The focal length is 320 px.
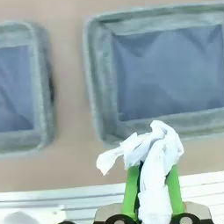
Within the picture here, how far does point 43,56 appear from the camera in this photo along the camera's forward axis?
1.762 feet

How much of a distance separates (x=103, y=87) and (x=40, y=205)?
386mm

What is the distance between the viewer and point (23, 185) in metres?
0.625

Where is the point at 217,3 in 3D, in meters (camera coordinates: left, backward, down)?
(-0.169, -0.477, -0.177)

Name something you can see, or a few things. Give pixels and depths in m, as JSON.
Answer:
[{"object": "crumpled white paper ball", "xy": [148, 157], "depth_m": 0.139}]

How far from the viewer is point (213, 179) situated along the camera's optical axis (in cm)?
74.9

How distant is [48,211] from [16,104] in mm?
321

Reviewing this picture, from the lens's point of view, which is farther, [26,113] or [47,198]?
[47,198]

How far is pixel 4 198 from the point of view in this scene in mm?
781

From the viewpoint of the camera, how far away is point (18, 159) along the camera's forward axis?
2.030 feet

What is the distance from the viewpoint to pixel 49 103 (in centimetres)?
55.0

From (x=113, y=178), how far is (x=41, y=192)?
0.248 metres

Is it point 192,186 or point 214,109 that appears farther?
point 192,186

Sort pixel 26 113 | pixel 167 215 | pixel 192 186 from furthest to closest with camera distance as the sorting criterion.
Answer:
pixel 192 186, pixel 26 113, pixel 167 215

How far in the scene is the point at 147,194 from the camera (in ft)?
0.412

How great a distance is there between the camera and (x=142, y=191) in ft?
0.420

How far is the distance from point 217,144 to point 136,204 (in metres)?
0.498

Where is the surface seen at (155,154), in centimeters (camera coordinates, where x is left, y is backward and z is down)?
(-1.9, -13.8, 1.8)
